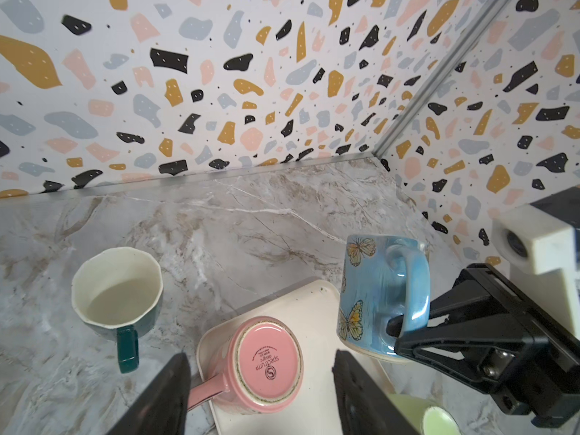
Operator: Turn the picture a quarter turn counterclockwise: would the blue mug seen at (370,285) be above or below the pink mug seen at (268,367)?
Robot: above
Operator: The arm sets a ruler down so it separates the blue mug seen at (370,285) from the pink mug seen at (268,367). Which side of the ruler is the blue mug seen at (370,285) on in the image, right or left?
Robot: right
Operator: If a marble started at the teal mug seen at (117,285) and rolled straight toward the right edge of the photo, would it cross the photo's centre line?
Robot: yes
